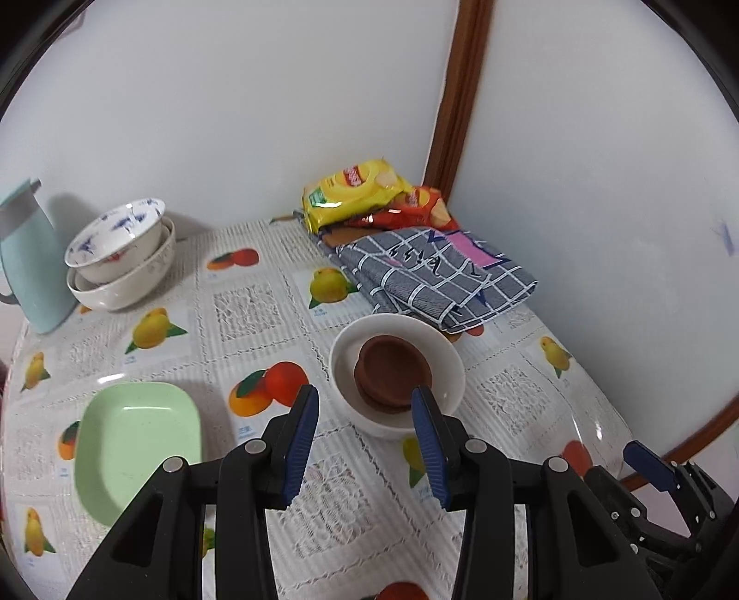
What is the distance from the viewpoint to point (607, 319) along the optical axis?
376 mm

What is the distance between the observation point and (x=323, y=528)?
18.4 cm

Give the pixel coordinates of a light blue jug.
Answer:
(28, 263)

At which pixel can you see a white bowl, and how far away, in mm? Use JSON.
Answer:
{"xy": [446, 369], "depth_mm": 259}

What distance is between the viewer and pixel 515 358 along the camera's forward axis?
337mm

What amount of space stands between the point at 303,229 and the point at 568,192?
49.6 cm

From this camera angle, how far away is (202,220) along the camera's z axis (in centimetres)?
44.0

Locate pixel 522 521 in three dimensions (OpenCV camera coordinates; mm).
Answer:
(150, 191, 189)

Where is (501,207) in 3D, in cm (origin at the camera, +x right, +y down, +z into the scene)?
(29.6, -24.8, 52.8)

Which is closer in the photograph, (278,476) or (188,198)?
(278,476)

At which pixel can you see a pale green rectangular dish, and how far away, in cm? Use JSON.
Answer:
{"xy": [134, 443], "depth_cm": 18.3}

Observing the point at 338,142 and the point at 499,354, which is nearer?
the point at 499,354

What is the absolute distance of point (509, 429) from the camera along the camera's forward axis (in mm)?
265

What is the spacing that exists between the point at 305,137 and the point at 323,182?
0.108 m

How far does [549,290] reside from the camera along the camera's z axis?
482 millimetres

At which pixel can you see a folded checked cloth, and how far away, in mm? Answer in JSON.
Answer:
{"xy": [439, 273], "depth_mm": 394}

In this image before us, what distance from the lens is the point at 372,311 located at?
363mm

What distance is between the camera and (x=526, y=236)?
498 mm

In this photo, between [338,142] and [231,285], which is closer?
[231,285]

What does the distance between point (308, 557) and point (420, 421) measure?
0.581ft

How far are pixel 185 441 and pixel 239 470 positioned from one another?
0.639 feet
